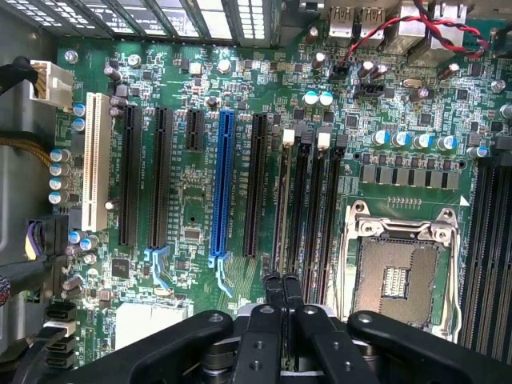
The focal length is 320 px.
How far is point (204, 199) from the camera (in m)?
0.206
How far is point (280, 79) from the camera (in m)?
0.198
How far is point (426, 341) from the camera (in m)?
0.091
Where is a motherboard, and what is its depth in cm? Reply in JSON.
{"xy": [225, 167], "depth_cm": 19.7}
